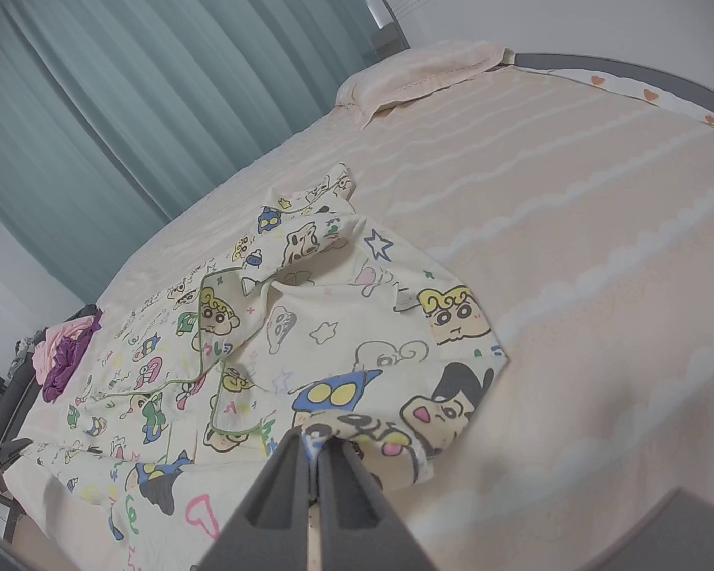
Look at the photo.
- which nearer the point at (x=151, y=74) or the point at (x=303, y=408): The point at (x=303, y=408).
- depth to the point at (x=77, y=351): 467 mm.
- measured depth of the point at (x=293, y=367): 172 mm.
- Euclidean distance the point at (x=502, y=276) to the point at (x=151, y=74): 1869 mm.
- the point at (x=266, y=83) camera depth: 1174 mm.
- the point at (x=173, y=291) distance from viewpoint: 386 mm.
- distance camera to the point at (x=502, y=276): 162 mm.
